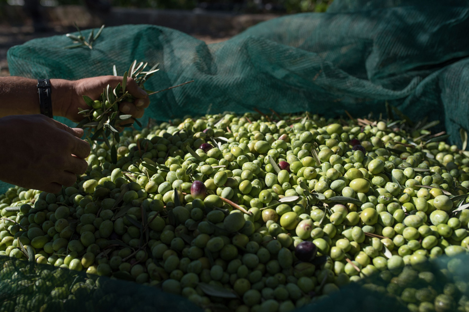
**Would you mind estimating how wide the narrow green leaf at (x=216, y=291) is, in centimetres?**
1.2 cm.

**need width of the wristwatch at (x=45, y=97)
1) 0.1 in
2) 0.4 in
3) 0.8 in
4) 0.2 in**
3

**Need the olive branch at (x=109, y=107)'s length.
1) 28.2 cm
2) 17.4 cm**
2

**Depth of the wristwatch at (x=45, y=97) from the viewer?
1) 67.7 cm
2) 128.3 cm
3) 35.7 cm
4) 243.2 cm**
1

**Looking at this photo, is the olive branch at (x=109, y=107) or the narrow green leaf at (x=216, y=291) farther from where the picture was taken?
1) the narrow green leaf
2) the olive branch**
2

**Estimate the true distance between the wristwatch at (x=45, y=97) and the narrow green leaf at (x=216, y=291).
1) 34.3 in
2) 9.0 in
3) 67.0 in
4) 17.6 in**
4

